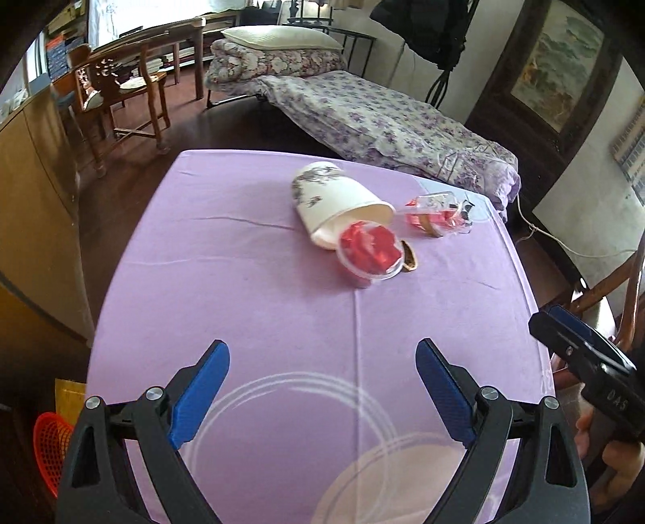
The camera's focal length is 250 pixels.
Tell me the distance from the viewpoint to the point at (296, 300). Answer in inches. 7.5 in
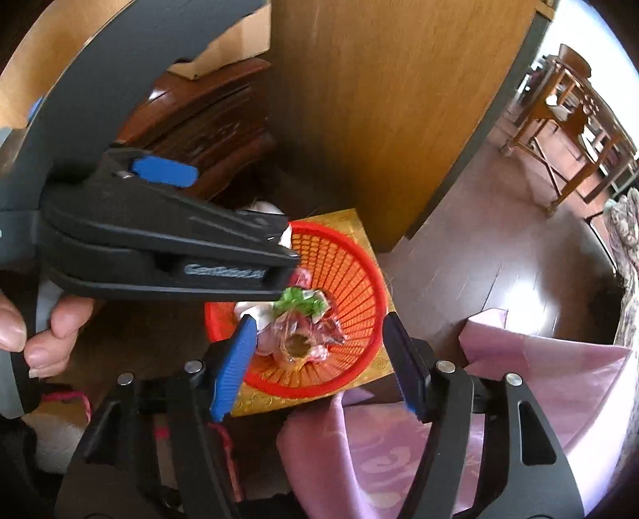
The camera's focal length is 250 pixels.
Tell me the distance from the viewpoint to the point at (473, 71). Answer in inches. 8.5 in
